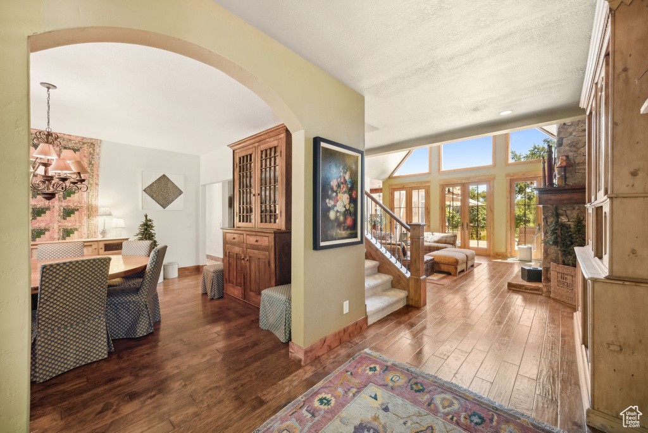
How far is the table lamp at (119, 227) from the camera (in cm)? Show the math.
Opposite edges: (118, 218), (118, 237)
True size ≈ 34.9 cm
Size in the image = 237 − 218 = 19 px
Focal length ≈ 270 px
Depth = focal length × true size ÷ size in the image = 270 × 34.9 ÷ 19 = 495.9 cm
